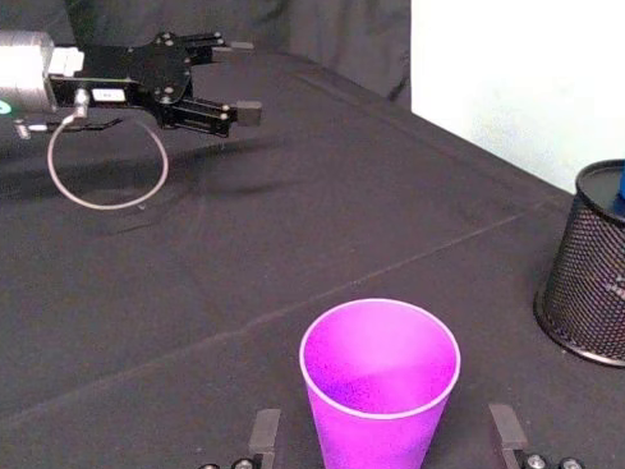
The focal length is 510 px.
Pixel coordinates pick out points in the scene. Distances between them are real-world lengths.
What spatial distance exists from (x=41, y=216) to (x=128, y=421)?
25.1cm

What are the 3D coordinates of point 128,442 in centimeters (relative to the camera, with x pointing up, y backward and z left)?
(-10.7, -25.9, 9.4)

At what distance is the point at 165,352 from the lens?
1.023ft

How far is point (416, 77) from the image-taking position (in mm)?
1085

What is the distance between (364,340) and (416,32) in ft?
3.142

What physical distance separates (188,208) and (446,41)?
0.724 m

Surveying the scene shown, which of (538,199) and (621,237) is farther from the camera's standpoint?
(538,199)

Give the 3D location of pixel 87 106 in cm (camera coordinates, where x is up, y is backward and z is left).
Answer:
(9.2, -38.0, 16.2)

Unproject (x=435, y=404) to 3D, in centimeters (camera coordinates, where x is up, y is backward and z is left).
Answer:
(-6.0, -17.1, -4.3)

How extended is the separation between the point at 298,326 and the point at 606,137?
2.021 ft

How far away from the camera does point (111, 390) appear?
0.288 metres

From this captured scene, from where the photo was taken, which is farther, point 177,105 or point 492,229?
point 492,229

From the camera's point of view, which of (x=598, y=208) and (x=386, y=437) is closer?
(x=386, y=437)

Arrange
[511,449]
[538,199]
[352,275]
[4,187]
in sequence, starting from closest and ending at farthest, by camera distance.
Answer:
[511,449], [352,275], [538,199], [4,187]

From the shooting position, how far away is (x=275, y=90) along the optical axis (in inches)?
28.72

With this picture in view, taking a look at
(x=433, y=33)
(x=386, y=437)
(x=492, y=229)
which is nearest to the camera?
(x=386, y=437)

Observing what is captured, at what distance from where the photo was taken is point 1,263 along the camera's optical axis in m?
0.393

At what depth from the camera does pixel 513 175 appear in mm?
505

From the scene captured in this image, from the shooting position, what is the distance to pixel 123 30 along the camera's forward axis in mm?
797

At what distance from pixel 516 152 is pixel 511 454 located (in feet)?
2.719

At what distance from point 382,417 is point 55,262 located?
0.317 m

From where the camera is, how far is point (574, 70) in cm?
73.3

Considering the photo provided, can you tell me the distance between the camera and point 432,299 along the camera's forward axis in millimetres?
347
